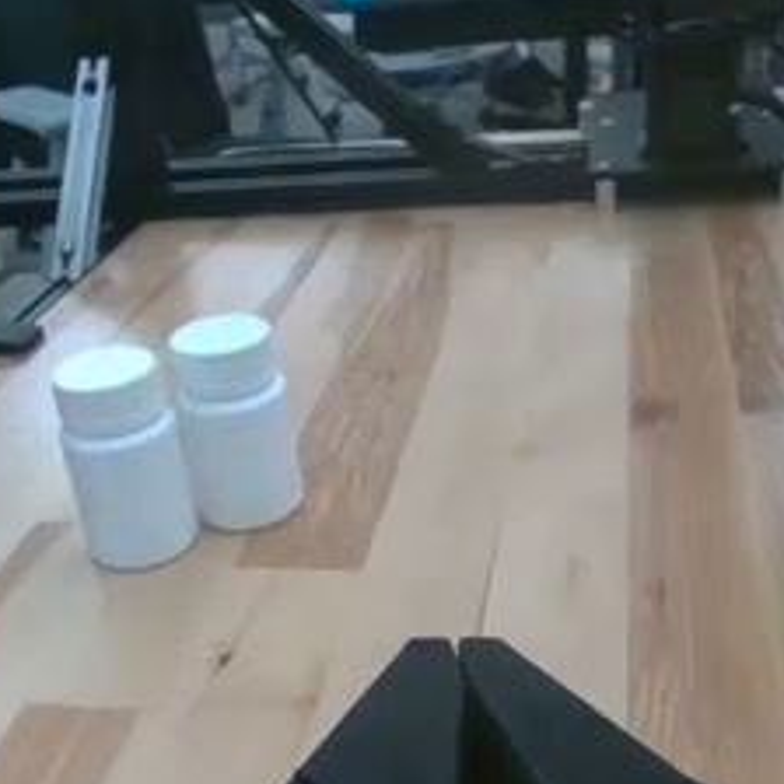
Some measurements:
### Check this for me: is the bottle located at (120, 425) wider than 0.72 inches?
yes

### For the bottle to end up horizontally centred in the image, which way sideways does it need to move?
right

